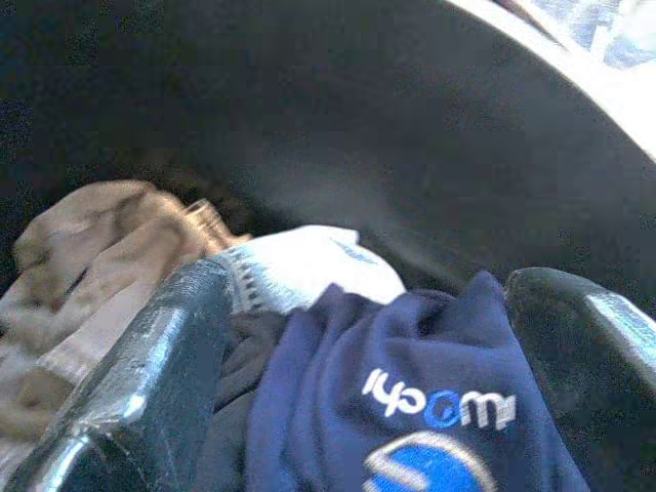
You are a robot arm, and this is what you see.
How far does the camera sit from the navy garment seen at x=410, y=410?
126mm.
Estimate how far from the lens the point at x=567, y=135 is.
150mm.
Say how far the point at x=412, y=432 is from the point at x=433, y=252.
141mm.
